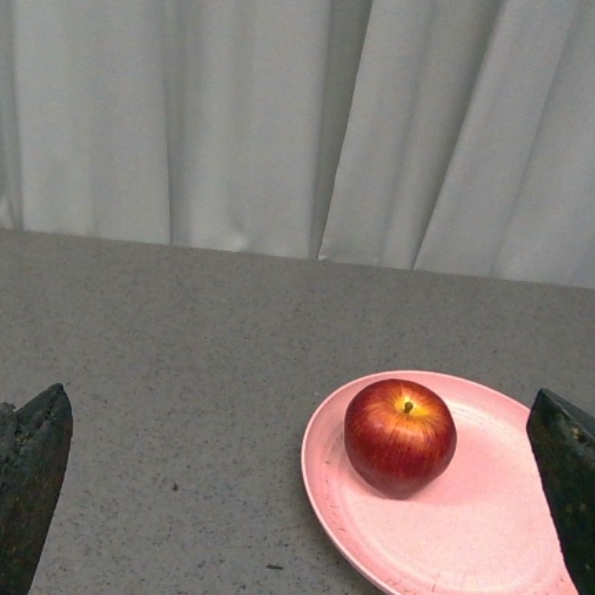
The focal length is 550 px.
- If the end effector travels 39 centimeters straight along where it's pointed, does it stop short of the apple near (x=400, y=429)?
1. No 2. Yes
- 1
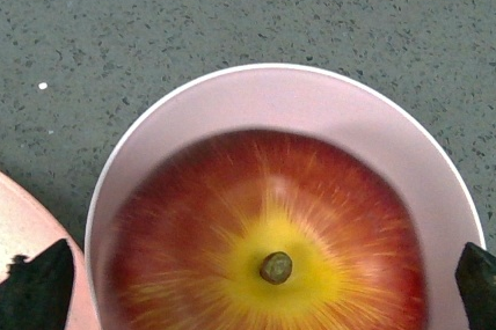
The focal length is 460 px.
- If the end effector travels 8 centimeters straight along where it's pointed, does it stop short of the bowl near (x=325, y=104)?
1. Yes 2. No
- 2
